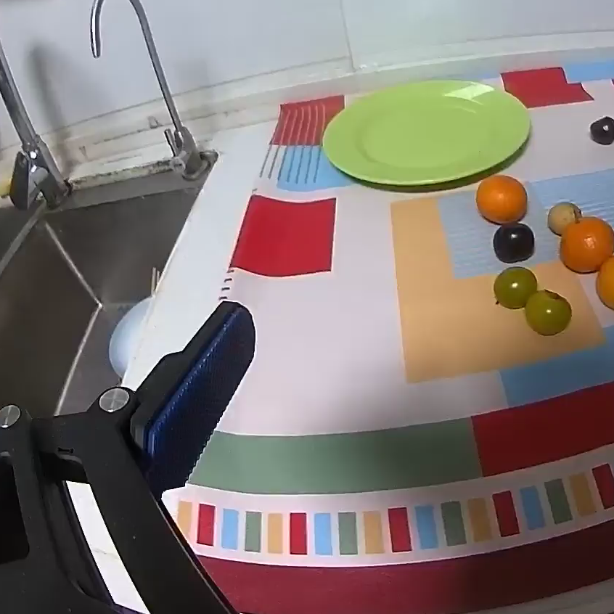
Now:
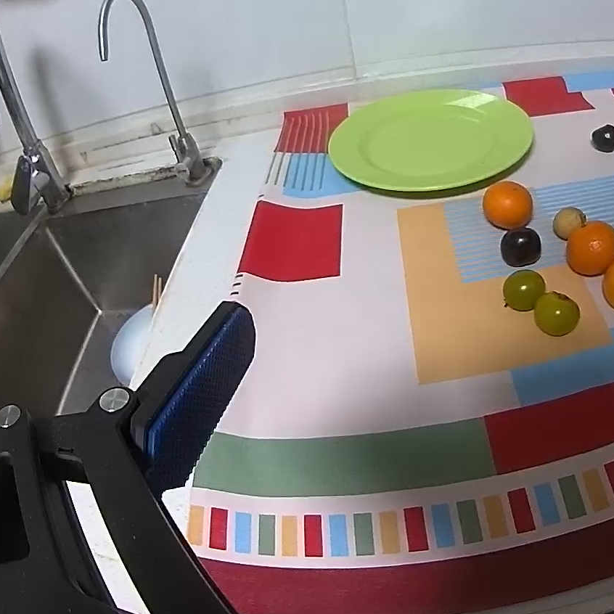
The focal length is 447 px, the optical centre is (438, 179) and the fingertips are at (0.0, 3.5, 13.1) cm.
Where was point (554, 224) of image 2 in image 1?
[548, 219]
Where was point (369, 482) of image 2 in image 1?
[352, 482]
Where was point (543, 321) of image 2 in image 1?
[534, 319]
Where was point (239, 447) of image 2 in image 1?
[227, 443]
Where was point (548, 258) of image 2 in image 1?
[541, 254]
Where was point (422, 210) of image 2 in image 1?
[416, 204]
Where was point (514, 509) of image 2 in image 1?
[498, 511]
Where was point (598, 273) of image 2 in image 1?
[592, 270]
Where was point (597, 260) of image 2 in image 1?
[591, 258]
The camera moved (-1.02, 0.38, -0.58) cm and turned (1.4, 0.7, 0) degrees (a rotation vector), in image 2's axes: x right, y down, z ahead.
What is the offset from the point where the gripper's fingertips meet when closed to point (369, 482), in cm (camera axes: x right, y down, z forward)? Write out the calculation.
In image 1: (352, 482)
Lens distortion: too large to triangulate
Depth by eye ~ 19.8 cm
Right of the camera ~ -3.7 cm
Down from the camera ~ 16.3 cm
Offset = (right, down, depth) - fingertips = (-3.7, 16.3, 19.8) - (0.0, 3.5, 13.1) = (-3.7, 12.8, 6.7) cm
Would the fingertips close on that exact spot? no
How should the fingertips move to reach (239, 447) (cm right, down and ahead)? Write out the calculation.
In image 1: (227, 443)
Lens distortion: too large to triangulate
Depth by eye ~ 21.3 cm
Right of the camera ~ -11.9 cm
Down from the camera ~ 16.1 cm
Offset = (right, down, depth) - fingertips = (-11.9, 16.1, 21.3) - (0.0, 3.5, 13.1) = (-11.9, 12.6, 8.2) cm
Would the fingertips close on that exact spot? no
